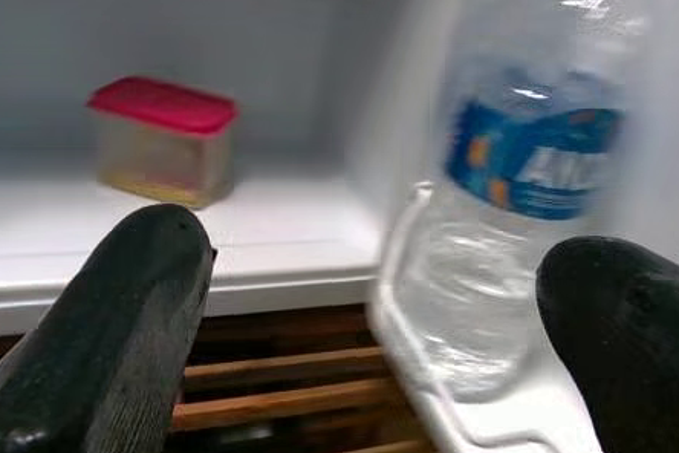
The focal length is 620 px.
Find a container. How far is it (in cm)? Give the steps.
Pixel: (164, 133)
Edges: (98, 127), (229, 155)
Size in the image = sqrt((229 - 98)^2 + (155 - 127)^2) = 134 px
True size: about 9.2 cm
Distance from the camera = focal length * true size / size in the image = 620 * 9.2 / 134 = 42.6 cm
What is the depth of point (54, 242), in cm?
38.2
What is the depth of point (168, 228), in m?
0.09
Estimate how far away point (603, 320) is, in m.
0.08
